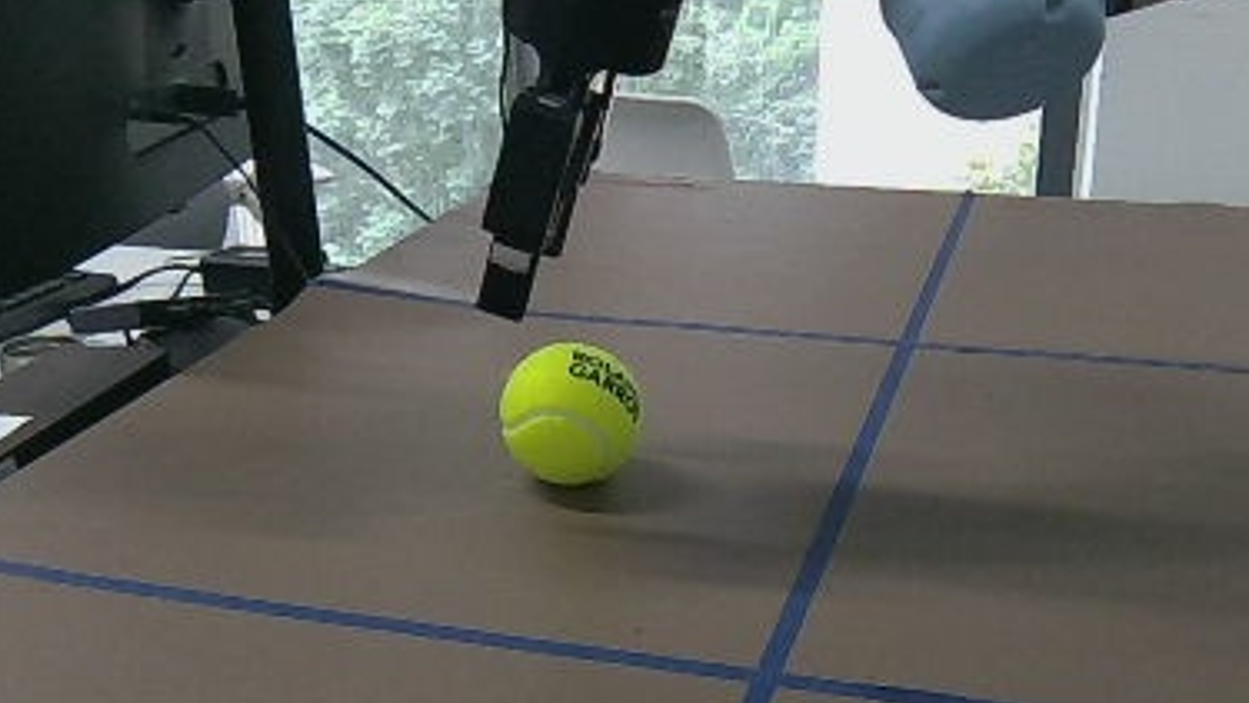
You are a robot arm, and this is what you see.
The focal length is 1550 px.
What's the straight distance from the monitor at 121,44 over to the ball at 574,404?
0.503 meters
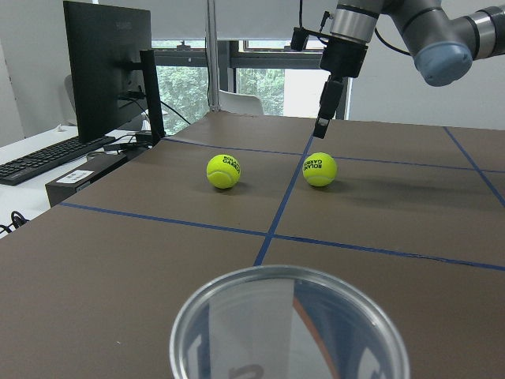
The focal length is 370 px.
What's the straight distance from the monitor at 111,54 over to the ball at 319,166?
0.645 meters
